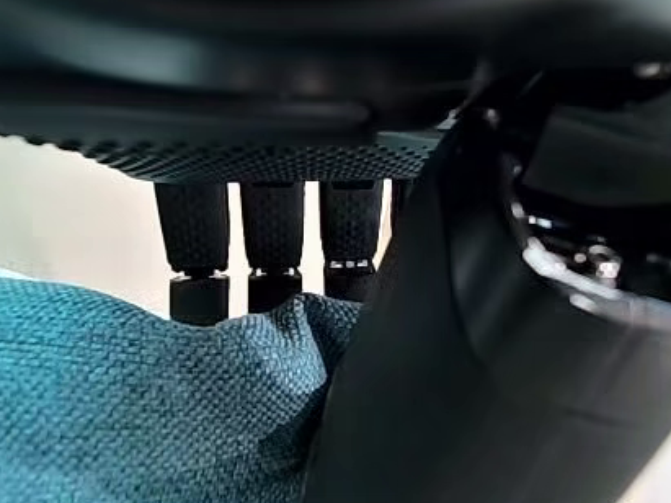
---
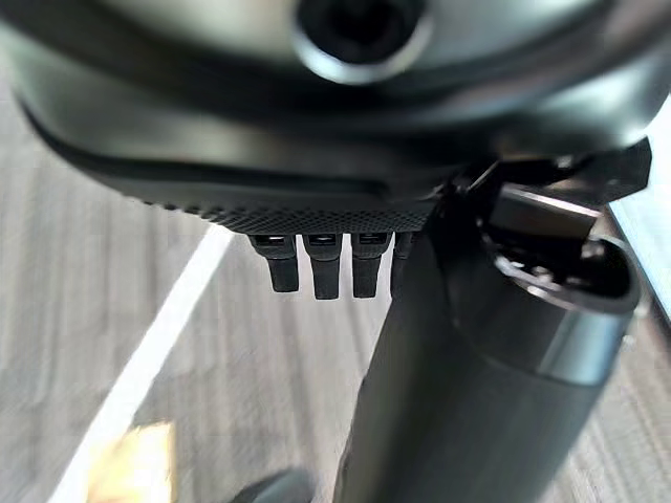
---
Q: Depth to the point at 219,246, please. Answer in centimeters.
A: 60.6
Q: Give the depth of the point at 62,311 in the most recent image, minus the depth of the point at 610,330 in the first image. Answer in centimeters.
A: 46.1
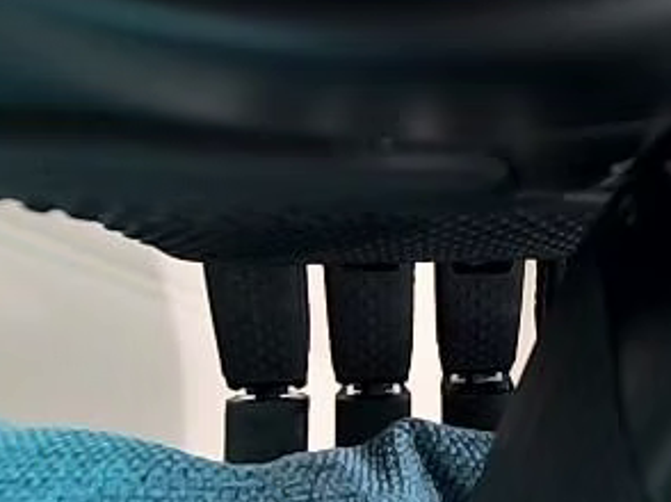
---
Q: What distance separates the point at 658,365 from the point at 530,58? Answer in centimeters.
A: 3.3
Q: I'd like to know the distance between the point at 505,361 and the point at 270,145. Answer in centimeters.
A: 6.4
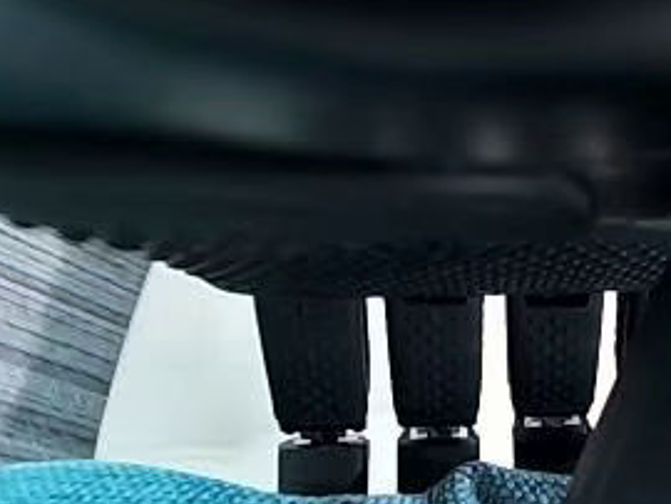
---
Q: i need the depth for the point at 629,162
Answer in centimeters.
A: 6.7
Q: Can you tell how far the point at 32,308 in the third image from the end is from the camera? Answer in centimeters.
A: 52.0
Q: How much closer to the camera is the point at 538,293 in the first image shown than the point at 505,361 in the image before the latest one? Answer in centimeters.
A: 4.8
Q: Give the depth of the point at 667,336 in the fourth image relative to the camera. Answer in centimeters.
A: 7.2
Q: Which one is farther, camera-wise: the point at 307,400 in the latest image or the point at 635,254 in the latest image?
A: point at 307,400 in the latest image
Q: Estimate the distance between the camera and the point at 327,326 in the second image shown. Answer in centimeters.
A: 60.8
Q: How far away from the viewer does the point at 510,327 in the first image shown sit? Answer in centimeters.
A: 7.4
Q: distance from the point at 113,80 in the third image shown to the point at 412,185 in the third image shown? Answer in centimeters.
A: 3.1
